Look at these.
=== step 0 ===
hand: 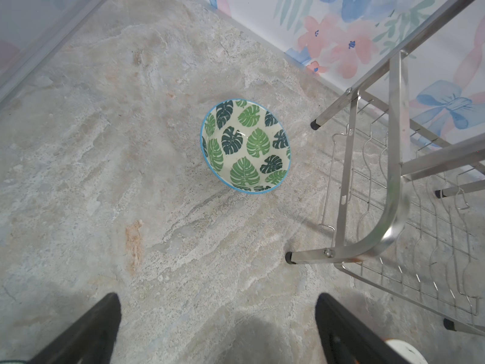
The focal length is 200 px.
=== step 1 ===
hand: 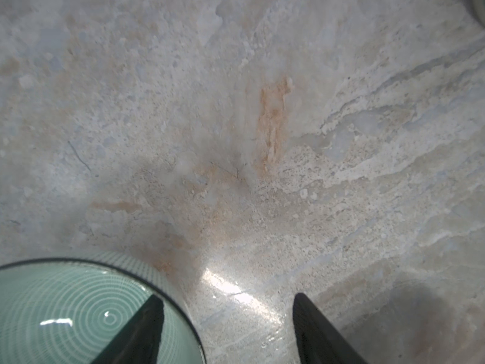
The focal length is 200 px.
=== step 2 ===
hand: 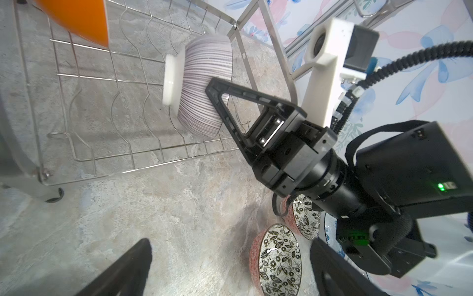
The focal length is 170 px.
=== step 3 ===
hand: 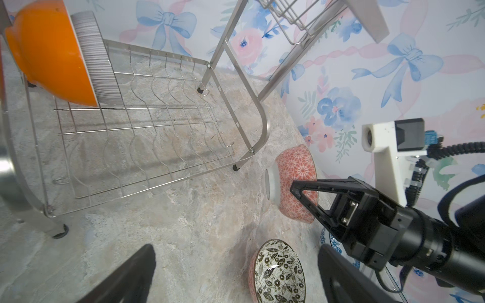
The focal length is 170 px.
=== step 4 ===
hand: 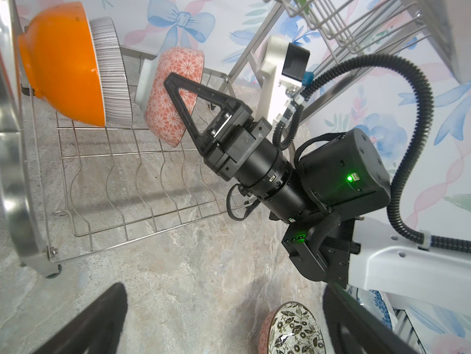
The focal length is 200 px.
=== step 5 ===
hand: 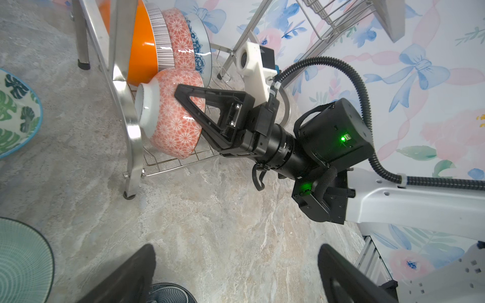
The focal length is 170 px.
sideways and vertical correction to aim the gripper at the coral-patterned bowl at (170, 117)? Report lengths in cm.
Move 7.4 cm left and 3.7 cm up.

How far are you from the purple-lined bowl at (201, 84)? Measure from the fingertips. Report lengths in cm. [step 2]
Around 12.7 cm, I'd say.

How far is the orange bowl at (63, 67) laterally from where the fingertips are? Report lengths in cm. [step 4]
I'd say 14.7 cm left.

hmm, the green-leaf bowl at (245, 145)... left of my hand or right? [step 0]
Right.

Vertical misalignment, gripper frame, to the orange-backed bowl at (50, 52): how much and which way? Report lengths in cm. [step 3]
Offset is 9.8 cm up.

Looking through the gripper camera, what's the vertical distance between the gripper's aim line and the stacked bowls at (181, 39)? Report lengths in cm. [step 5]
You need 11.8 cm up.

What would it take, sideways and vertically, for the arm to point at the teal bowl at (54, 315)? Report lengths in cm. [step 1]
The move is 10.7 cm left and 3.4 cm down.

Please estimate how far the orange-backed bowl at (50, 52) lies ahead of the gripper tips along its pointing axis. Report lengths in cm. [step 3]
About 14.7 cm along the axis.

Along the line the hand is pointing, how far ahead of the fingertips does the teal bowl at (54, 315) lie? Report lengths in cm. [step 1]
About 1.9 cm.

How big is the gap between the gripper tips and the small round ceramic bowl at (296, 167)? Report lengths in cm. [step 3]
The fingertips are 16.5 cm from the small round ceramic bowl at (296, 167).

